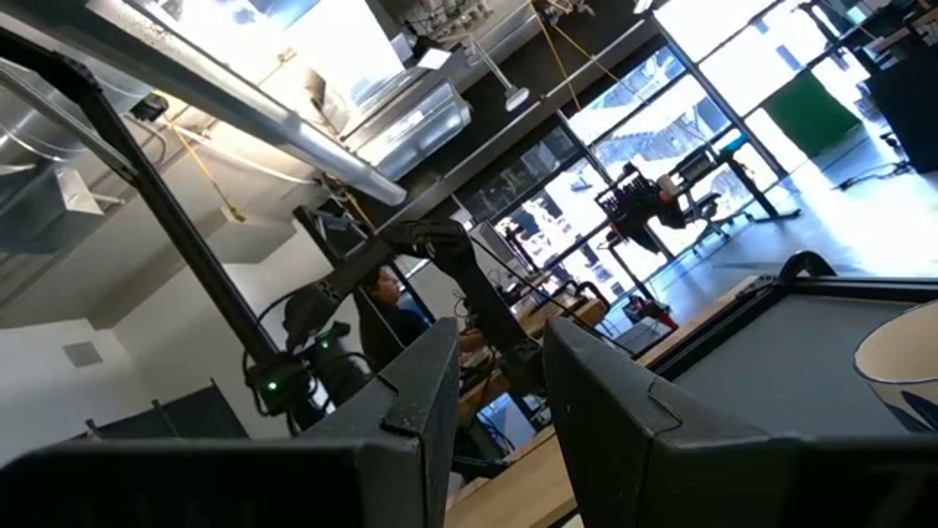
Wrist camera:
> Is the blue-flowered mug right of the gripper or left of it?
right
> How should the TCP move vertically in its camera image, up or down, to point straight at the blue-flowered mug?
down
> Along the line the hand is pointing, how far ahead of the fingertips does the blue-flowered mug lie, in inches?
about 5.5 in
